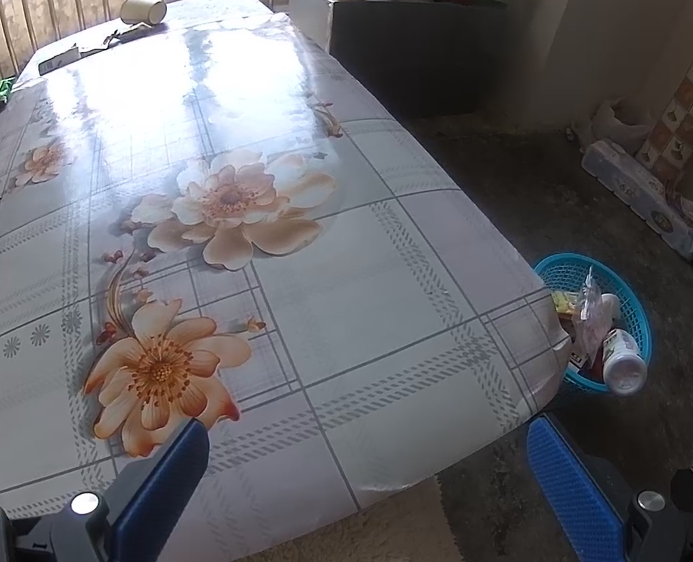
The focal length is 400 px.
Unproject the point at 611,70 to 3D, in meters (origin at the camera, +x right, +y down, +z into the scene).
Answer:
(0.942, -0.799, 1.078)

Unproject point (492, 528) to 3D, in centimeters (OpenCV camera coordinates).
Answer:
(24.1, 41.2, 54.5)

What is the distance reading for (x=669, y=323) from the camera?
81.8cm

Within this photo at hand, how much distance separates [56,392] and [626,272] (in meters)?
1.182

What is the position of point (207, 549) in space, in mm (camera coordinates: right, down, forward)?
(-62, 113, 135)

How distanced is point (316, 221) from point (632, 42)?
1515 millimetres

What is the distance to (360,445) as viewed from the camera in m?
0.168

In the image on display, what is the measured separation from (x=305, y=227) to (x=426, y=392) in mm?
120

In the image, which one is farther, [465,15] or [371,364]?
[465,15]

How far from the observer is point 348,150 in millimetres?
290

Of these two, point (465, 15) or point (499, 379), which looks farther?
point (465, 15)

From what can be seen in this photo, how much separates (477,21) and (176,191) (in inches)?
43.37

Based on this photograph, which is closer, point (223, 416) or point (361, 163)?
point (223, 416)

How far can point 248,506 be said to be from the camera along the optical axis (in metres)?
0.148

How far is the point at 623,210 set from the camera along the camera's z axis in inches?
42.18

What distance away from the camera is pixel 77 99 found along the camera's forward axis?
1.138ft

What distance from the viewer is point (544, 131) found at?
1.276 metres

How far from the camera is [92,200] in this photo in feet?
0.817

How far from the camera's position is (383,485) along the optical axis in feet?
0.523

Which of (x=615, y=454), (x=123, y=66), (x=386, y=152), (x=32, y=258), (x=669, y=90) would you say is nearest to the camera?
(x=32, y=258)

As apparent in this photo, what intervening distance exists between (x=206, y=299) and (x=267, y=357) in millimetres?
49

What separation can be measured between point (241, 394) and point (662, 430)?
36.57 inches

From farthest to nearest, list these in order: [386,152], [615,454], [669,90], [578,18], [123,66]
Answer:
[669,90], [578,18], [615,454], [123,66], [386,152]
